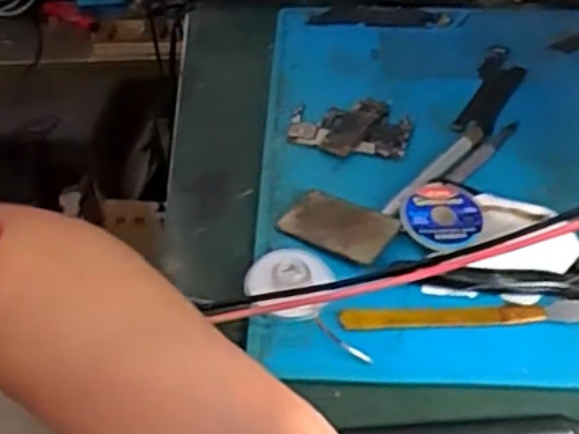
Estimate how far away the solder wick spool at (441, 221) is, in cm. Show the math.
Opposite edges: (398, 215), (483, 215)
Actual span ≈ 4.5 cm
Span in pixels = 483 − 398 = 85 px
Focal length ≈ 790 px
Depth = focal length × actual span / span in pixels = 790 × 4.5 / 85 = 41.8 cm
